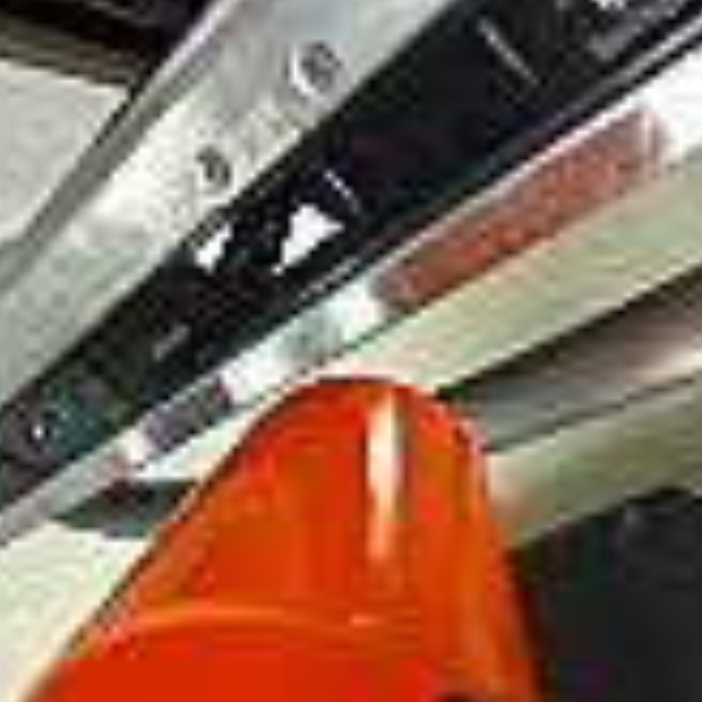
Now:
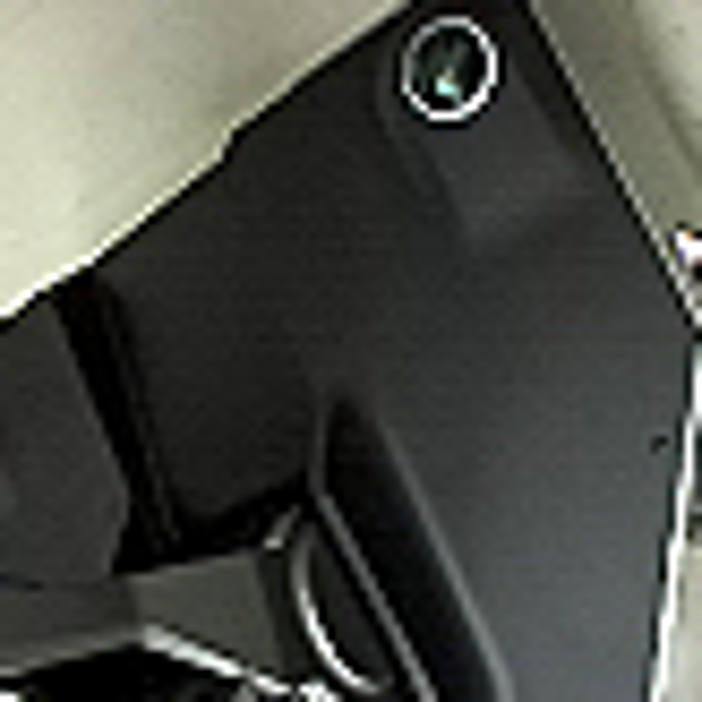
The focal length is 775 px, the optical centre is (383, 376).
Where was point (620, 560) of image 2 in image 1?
out of view
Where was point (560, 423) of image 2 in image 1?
out of view
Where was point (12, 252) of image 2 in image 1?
hidden
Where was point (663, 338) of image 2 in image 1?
out of view
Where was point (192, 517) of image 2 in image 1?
out of view
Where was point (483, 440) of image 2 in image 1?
out of view
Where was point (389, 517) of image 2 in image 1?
out of view
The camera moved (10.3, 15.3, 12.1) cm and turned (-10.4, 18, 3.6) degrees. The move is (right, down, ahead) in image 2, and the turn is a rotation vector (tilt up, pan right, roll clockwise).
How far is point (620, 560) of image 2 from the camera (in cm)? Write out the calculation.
Same point in image 1: out of view, so can't triangulate
Estimated depth ≈ 41.5 cm
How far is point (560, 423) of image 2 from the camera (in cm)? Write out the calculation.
Same point in image 1: out of view, so can't triangulate
Estimated depth ≈ 42.3 cm
